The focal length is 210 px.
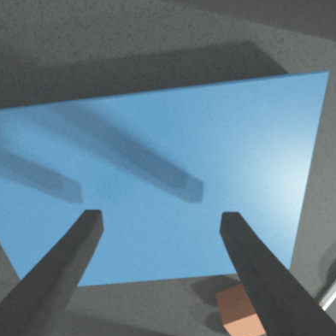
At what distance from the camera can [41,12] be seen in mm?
124

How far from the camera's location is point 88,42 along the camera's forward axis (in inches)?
5.13

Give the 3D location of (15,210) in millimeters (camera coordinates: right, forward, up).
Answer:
(-98, 129, -28)

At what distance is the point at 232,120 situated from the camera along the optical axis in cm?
11.5

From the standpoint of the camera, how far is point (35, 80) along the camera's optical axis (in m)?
0.136

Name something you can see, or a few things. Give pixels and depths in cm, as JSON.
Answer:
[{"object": "box", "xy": [145, 173], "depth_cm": 12.4}, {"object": "cube", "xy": [239, 313], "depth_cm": 18.4}]

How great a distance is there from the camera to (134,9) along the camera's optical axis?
126mm

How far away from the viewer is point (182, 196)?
13.0cm

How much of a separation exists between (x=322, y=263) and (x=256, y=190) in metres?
0.143

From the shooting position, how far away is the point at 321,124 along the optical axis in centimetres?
15.3

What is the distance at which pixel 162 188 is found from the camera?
0.419 ft

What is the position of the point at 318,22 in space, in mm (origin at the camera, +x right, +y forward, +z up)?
(596, 898, 572)
